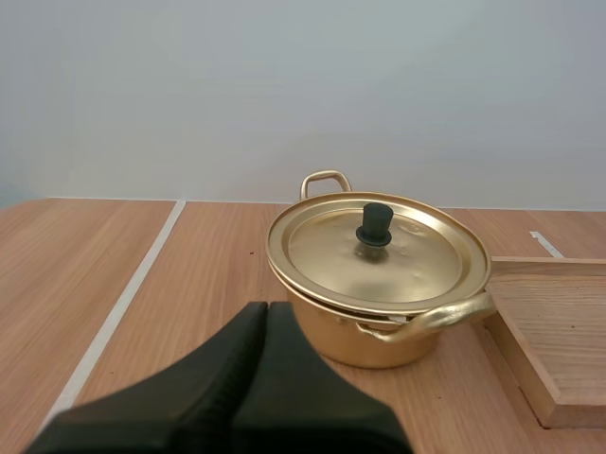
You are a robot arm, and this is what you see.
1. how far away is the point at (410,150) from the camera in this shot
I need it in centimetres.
Depth: 46.0 centimetres.
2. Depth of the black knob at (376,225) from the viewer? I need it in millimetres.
The black knob at (376,225) sits about 271 millimetres away.
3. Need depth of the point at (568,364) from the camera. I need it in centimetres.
Estimated at 27.0 centimetres.
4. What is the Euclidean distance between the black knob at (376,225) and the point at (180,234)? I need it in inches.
I get 9.7 inches.
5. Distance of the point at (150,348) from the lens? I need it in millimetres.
I'd estimate 279 millimetres.
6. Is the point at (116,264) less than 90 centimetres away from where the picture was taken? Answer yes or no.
Yes.
